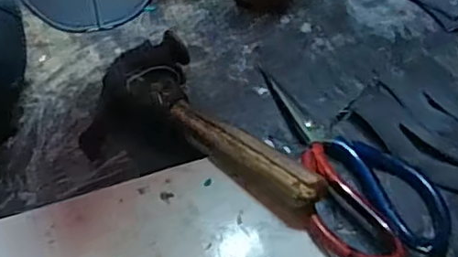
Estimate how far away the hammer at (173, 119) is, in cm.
42.9
